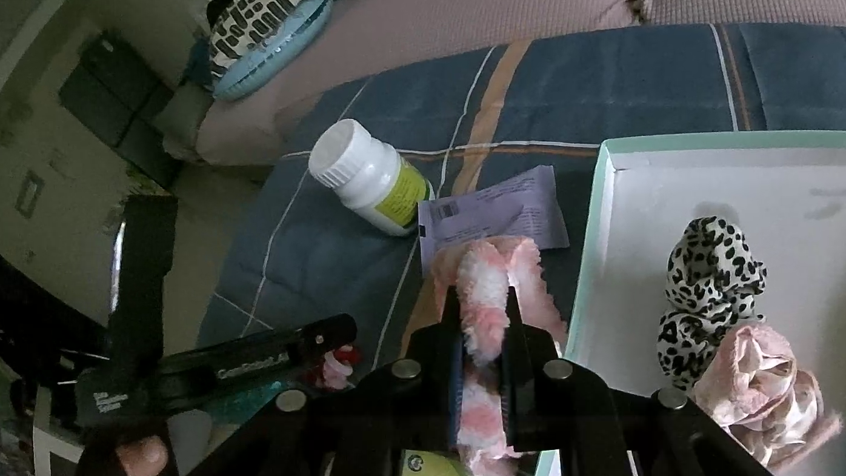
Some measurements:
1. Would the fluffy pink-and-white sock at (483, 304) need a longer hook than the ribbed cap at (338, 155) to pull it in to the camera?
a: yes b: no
b: no
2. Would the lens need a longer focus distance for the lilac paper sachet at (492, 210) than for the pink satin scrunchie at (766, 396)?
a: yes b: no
a: yes
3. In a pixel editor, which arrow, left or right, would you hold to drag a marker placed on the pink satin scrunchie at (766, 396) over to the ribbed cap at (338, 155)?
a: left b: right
a: left
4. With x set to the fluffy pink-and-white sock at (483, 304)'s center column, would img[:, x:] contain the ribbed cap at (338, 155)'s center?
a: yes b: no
b: no
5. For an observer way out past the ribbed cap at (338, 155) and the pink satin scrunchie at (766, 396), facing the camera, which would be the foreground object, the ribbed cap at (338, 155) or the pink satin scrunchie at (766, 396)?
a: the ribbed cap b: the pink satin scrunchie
a: the ribbed cap
